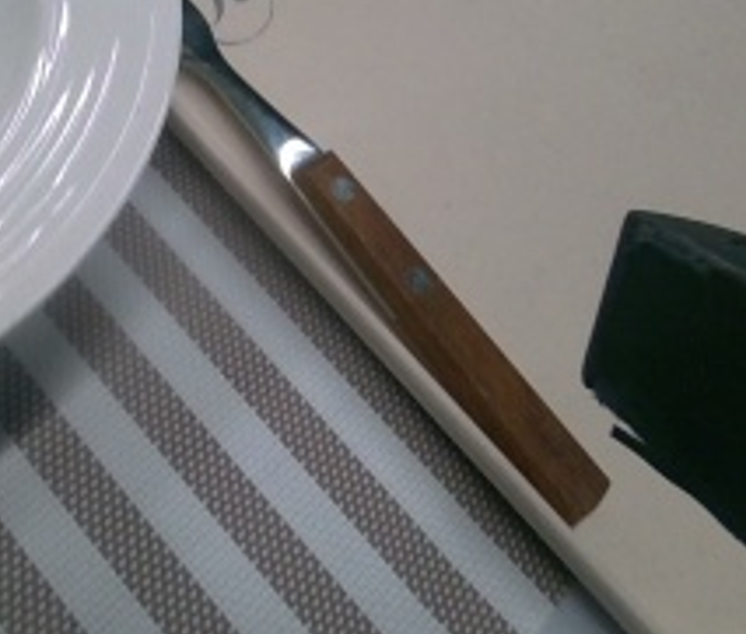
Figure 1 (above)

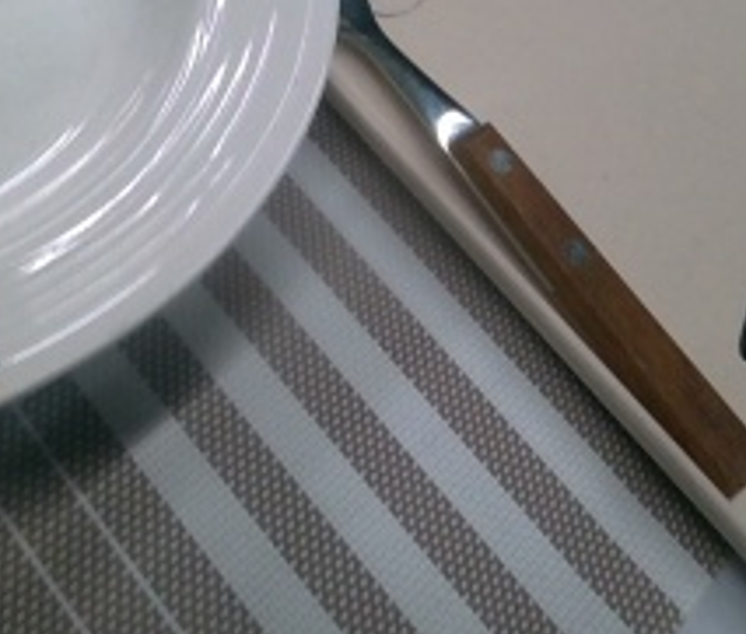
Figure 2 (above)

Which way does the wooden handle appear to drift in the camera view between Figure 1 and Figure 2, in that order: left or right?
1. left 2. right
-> 2
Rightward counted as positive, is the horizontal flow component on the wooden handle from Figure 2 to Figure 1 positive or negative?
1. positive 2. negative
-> 2
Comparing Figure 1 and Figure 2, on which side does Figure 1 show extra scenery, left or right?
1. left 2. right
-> 2
